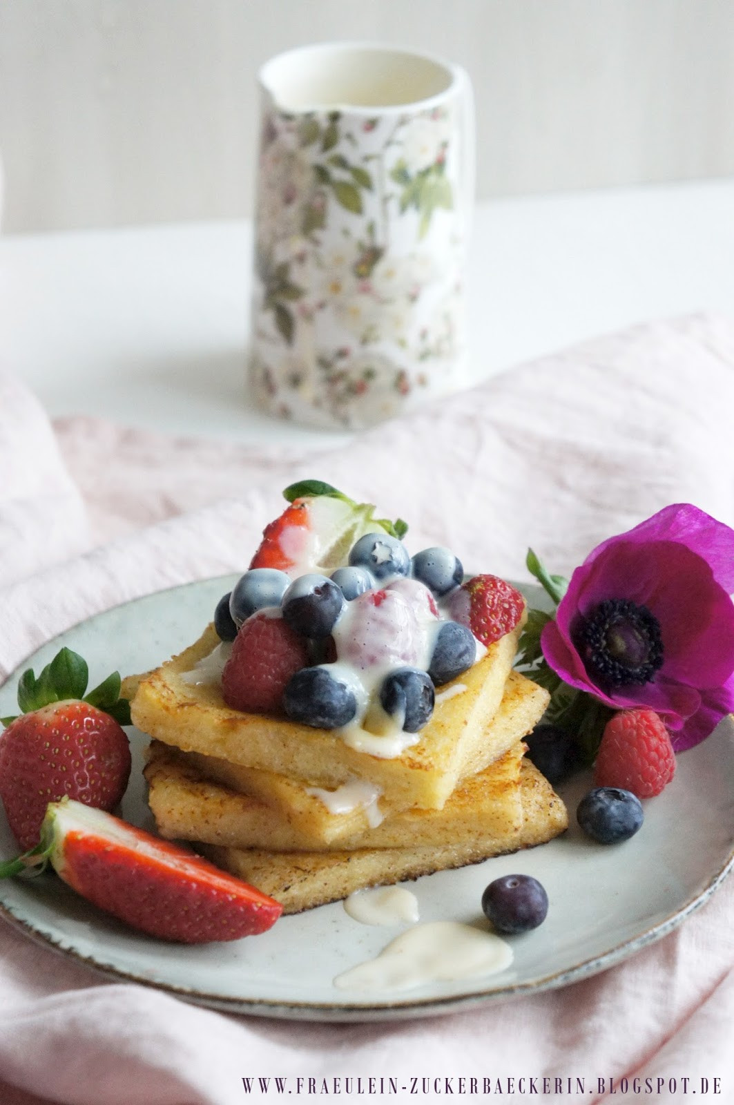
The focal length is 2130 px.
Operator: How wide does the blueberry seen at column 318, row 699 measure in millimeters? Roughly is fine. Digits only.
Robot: 15
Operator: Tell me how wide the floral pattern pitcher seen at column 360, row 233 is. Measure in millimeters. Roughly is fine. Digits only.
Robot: 62
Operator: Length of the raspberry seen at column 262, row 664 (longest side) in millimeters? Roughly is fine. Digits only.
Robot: 20
